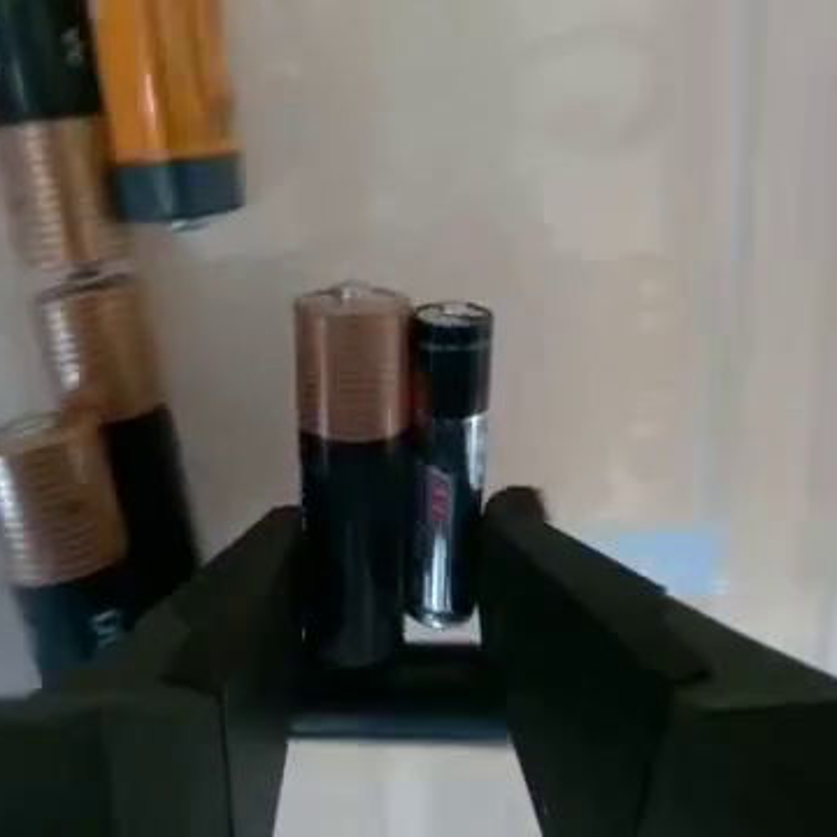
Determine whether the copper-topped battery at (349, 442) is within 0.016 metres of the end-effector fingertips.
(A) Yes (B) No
B

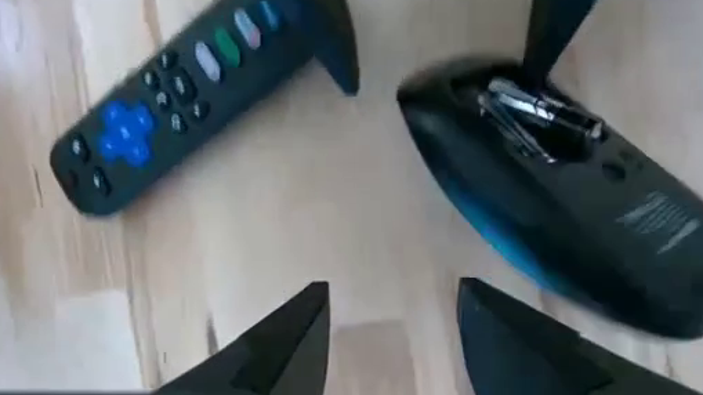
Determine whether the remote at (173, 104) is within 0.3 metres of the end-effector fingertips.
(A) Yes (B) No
A

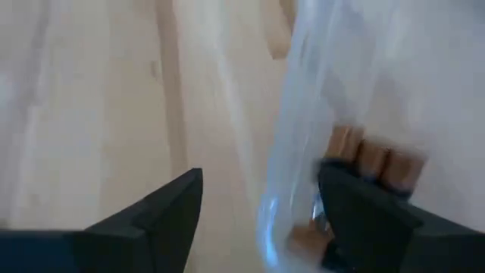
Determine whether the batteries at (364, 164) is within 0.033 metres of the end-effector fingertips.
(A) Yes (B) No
B

